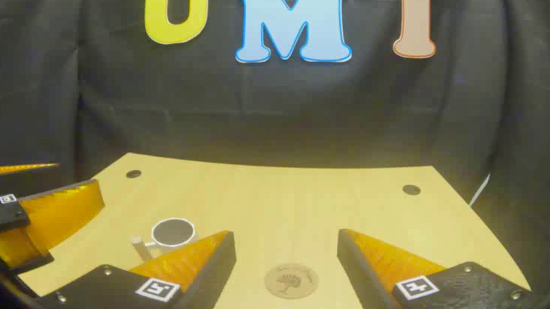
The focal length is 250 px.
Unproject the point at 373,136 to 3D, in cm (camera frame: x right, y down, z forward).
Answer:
(30.4, -5.6, 70.2)

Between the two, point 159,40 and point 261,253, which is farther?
point 159,40

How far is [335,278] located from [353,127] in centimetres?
49.7

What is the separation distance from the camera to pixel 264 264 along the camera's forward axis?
0.425m

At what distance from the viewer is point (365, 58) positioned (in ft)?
1.932

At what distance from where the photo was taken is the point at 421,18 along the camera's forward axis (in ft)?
1.590

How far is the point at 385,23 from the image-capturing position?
52.3 cm

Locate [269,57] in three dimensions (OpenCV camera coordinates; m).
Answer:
(-0.019, -0.325, 0.657)

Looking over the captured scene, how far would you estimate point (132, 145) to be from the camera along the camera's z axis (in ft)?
3.065

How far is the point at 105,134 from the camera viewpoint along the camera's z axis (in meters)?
0.949

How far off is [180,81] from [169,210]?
1.609 feet

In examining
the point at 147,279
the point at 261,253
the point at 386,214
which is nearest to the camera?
the point at 147,279

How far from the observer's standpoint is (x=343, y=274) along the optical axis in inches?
15.18

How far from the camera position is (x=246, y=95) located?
0.729 m

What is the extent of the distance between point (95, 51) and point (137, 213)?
0.857 metres

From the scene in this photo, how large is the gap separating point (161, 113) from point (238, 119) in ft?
1.056

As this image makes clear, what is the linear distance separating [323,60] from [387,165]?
1.428 feet

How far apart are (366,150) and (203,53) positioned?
640 millimetres

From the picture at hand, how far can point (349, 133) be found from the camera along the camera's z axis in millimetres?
713

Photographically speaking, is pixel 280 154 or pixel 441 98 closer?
pixel 441 98

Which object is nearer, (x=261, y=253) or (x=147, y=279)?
(x=147, y=279)

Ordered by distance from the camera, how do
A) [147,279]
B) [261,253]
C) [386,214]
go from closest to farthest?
[147,279]
[261,253]
[386,214]

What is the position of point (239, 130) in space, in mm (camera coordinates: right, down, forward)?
(-118, -87, 790)
